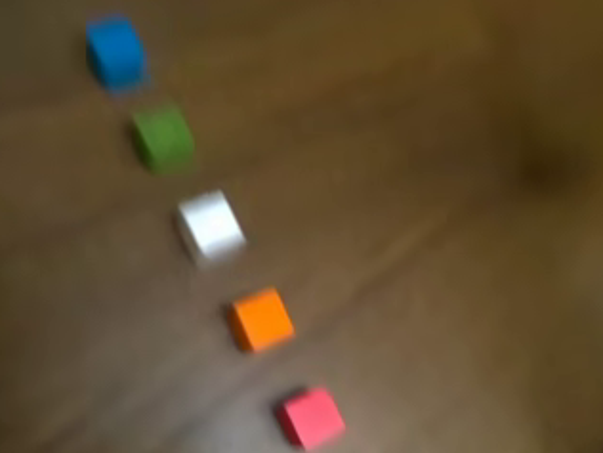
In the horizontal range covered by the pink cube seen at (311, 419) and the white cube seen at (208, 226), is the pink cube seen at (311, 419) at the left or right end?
right
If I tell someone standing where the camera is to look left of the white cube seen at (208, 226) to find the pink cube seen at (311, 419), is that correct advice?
no
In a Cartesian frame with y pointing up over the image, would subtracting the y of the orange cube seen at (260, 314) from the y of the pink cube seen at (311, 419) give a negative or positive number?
negative
